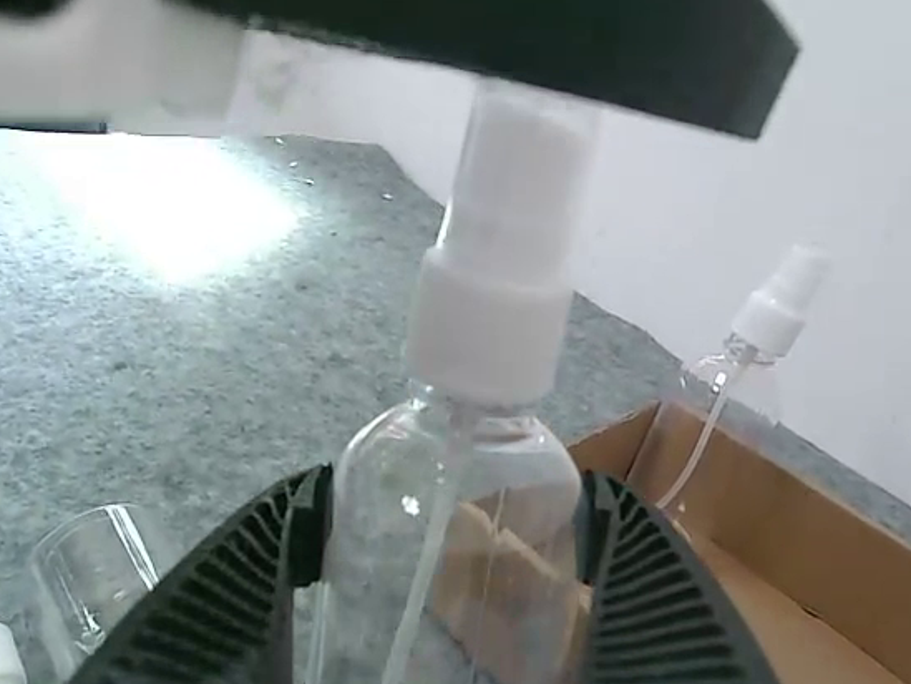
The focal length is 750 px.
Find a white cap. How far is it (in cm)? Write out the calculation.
Location: (770, 319)
Opposite edges: (754, 345), (815, 248)
Span in pixels = √((815 - 754)² + (345 - 248)²) = 115 px
Actual span ≈ 4.1 cm
Distance = focal length · actual span / span in pixels = 750 · 4.1 / 115 = 26.7 cm
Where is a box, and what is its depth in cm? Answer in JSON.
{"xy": [855, 618], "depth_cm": 30.9}
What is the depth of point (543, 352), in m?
0.114
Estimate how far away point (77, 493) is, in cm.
27.5
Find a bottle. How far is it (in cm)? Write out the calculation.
Location: (737, 376)
Opposite edges: (702, 358), (780, 405)
Span in pixels = √((780 - 702)² + (405 - 358)²) = 91 px
Actual span ≈ 3.4 cm
Distance = focal length · actual span / span in pixels = 750 · 3.4 / 91 = 28.0 cm
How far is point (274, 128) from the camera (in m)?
0.859
